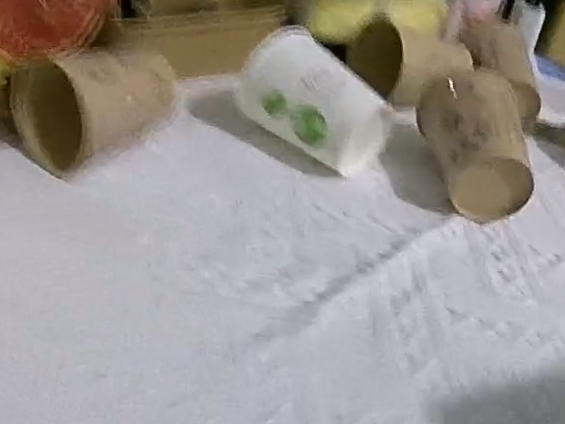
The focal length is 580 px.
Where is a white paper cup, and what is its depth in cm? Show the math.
Pixel: (292, 89)
Edges: (250, 57), (384, 143)
Size in pixels = sqrt((384 - 250)^2 + (143 - 57)^2) = 159 px
True size ≈ 10.1 cm
Depth = focal length * true size / size in pixels = 580 * 10.1 / 159 = 36.8 cm
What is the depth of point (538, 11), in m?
0.47
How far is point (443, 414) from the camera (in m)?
0.25
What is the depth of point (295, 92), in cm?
33.9
